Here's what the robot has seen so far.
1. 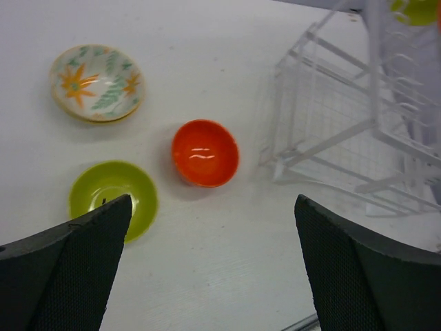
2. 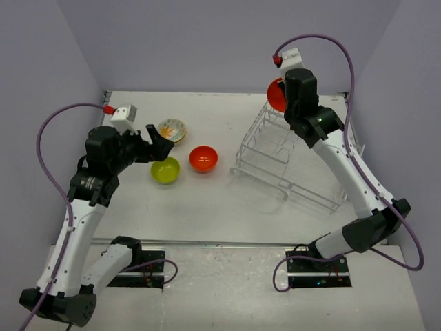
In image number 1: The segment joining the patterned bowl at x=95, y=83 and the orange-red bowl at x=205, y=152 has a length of 204 mm.
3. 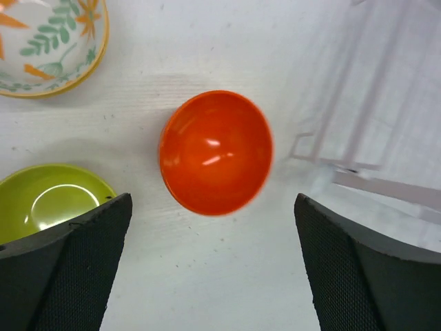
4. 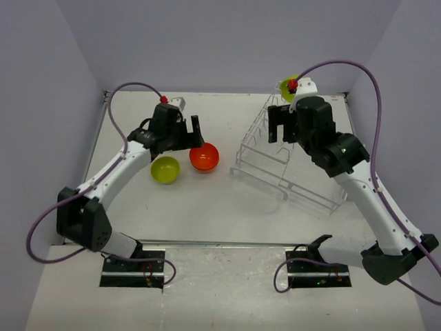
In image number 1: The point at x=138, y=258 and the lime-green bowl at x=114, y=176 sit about 125 mm from each other.
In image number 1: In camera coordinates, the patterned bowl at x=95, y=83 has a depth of 416 mm.
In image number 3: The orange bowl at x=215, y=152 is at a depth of 295 mm.
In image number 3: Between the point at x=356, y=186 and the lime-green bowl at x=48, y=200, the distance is 304 mm.
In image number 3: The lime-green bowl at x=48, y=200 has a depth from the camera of 260 mm.
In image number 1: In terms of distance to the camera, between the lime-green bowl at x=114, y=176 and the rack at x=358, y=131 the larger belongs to the lime-green bowl.
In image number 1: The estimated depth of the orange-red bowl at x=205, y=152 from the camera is 454 mm.
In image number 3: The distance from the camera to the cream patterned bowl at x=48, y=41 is 236 mm.
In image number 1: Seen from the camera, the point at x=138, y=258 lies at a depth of 391 mm.
